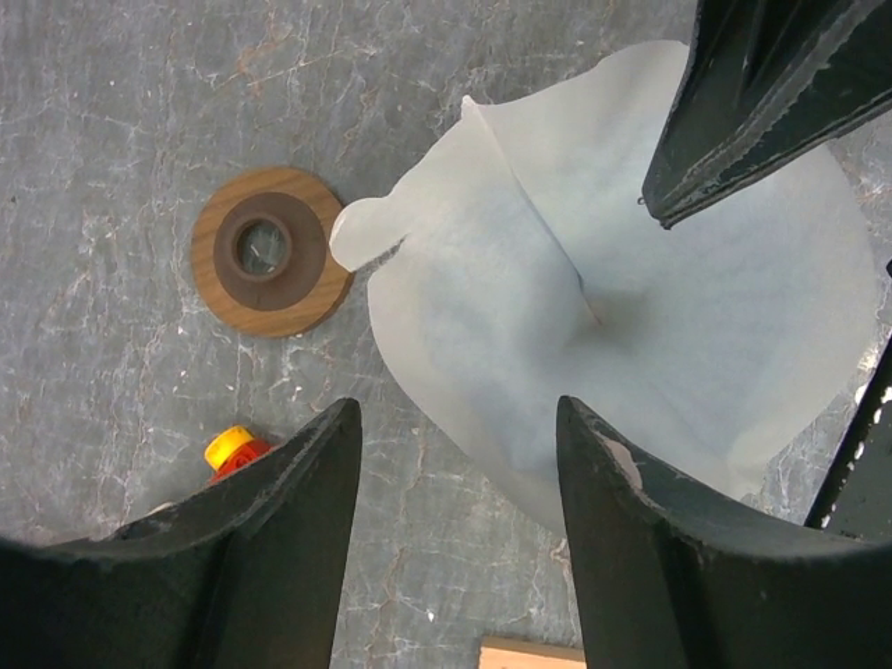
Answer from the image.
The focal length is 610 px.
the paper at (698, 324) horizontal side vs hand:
right
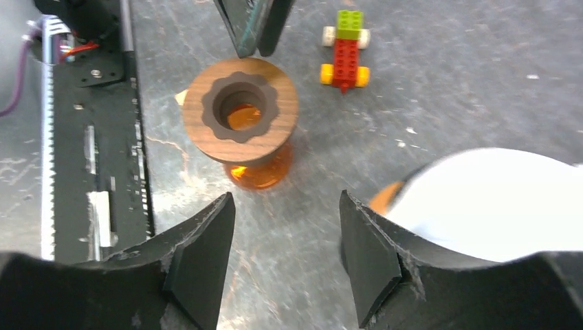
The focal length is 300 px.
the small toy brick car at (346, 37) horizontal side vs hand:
right
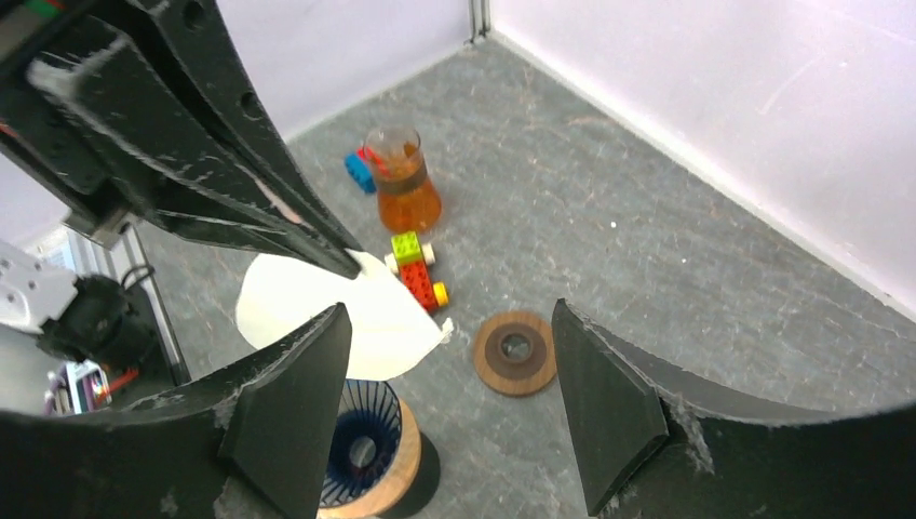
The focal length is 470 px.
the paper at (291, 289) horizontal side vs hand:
left
